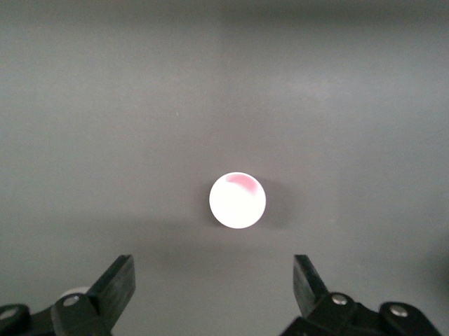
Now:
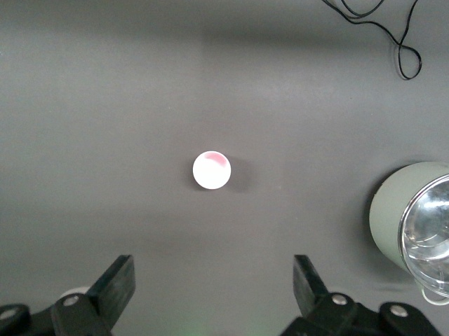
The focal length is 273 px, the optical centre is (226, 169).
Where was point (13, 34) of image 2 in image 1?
out of view
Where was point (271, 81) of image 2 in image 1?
[318, 73]
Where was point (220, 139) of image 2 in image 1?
[248, 155]
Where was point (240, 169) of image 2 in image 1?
[275, 195]
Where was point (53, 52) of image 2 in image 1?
[29, 48]
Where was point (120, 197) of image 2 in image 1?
[113, 235]
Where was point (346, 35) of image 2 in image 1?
[426, 2]
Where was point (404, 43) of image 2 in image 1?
out of view
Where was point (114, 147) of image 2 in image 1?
[106, 168]
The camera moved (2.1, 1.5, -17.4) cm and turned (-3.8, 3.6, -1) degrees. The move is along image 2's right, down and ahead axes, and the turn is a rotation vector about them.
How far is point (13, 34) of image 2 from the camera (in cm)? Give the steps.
Match in image 1: out of view, so can't triangulate
Depth ≈ 60.3 cm
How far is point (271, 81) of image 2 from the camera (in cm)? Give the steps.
Match in image 1: (318, 73)
Lens distortion: small
Without the rotation = (318, 73) rotated by (3.8, -3.6, 1) degrees = (303, 56)
Disparity in x = 303 - 271 = 32 px
Pixels from centre = 303 - 226 = 77 px
Depth = (focal length · move right - pixels from centre · move ahead) / disparity = (273 · 2.1 - 77 · (-17.4)) / 32 = (573.3 - (-1339.8)) / 32 = 1913.1 / 32 = 59.8 cm
